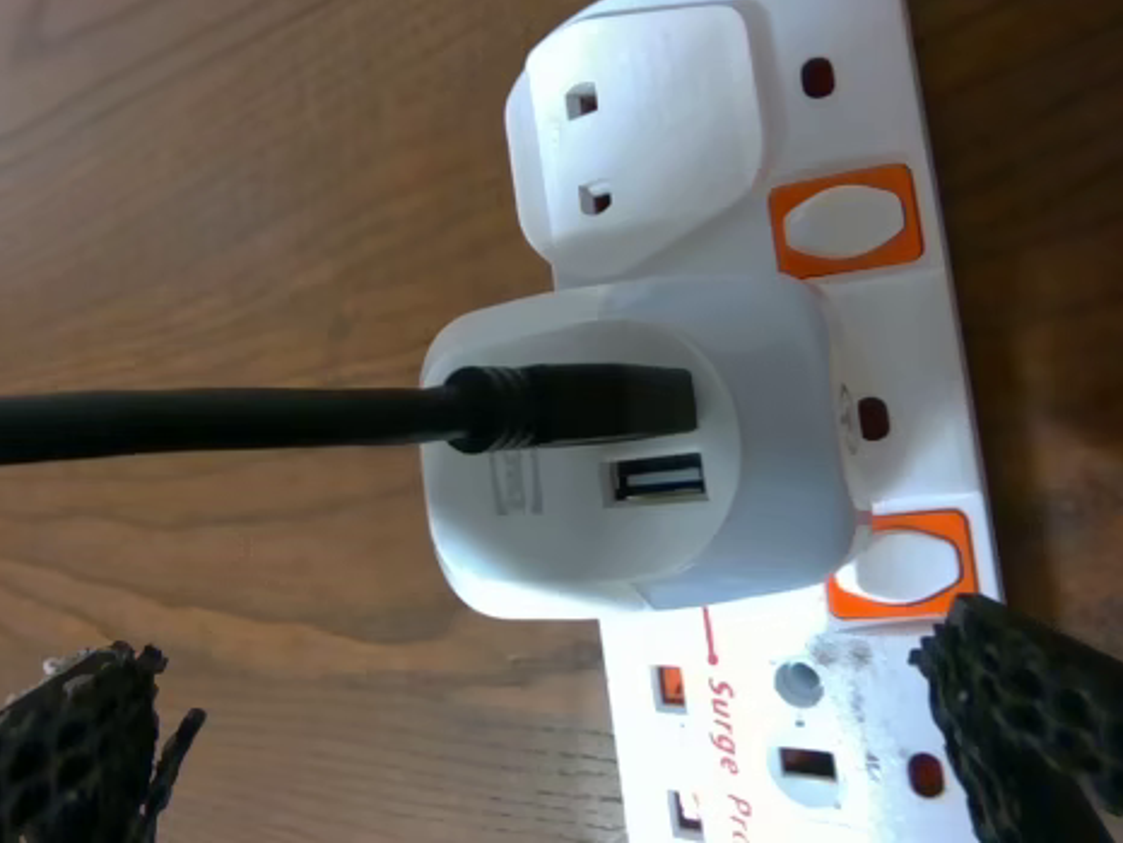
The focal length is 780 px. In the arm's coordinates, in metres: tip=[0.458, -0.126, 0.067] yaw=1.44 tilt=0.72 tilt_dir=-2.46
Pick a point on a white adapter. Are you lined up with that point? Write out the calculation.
White adapter: at (618, 492)
Going straight down, the gripper lands at: (676, 609)
Error right in the picture ≈ 0.005 m (measured in the arm's xy plane; from this camera angle, the point appears left of the landing spot)
Error up in the picture ≈ 0.023 m
Picture right, in the arm's axes = (cos(yaw), sin(yaw)) = (cos(1.44), sin(1.44)) = (0.130, 0.991)
Picture up, in the arm's axes = (-sin(yaw), cos(yaw)) = (-0.991, 0.130)
Move = error right × picture right + error up × picture up = 0.005 × (0.130, 0.991) + 0.023 × (-0.991, 0.130) = (-0.022, 0.008) m
Goal = tip + move = (0.458, -0.126) + (-0.022, 0.008) = (0.436, -0.118) m
Distance to move = √((-0.022)² + 0.008²) = 0.023 m
Lined up (within 0.02 m)? 0.023 ≥ 0.02, so no
